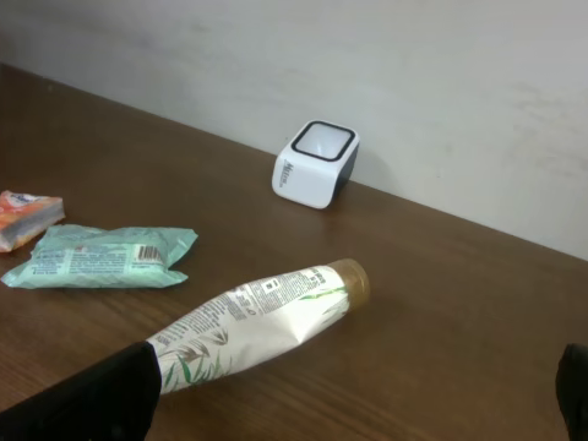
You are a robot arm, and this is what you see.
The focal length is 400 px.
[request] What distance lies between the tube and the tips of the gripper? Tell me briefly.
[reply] Distance from the fingertips to the tube: 21.9 cm.
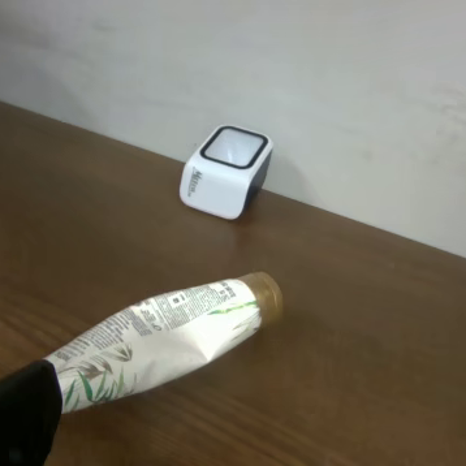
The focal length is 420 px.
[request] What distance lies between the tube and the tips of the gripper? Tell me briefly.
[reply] Distance from the fingertips to the tube: 22.1 cm.
